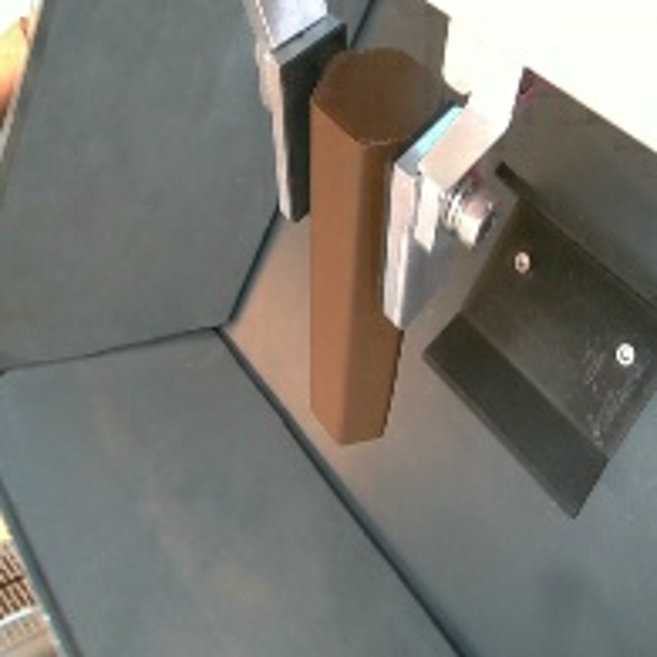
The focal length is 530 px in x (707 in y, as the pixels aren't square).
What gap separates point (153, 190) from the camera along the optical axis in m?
0.44

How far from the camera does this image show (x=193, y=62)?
41.2 centimetres

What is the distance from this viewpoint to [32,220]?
44.1 cm

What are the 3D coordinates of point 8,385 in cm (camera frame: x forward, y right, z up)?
(47.7, -29.1, -3.9)

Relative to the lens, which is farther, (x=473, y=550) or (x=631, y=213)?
(x=473, y=550)

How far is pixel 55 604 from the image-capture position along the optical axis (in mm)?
393

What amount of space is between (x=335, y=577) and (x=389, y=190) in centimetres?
32.2

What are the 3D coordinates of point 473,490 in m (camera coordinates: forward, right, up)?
(0.374, 0.104, -0.087)

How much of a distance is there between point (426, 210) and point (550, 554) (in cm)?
30.0

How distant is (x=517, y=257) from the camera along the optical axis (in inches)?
13.65

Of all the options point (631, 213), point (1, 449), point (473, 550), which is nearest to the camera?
point (631, 213)

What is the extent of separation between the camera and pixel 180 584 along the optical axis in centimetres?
39.5

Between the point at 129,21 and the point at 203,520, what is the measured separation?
0.962 ft

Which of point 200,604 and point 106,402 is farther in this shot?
point 106,402

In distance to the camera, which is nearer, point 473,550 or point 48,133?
point 473,550

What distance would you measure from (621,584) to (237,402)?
30.7 cm

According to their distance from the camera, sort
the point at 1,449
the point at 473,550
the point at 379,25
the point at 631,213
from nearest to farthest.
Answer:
1. the point at 631,213
2. the point at 473,550
3. the point at 379,25
4. the point at 1,449

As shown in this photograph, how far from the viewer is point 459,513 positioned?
379 mm

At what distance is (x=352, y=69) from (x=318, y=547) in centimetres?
32.6

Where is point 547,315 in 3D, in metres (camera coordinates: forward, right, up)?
(0.341, 0.143, 0.007)

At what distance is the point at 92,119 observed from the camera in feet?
1.38

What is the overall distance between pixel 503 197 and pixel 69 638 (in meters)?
0.39

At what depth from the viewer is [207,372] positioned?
1.561 feet
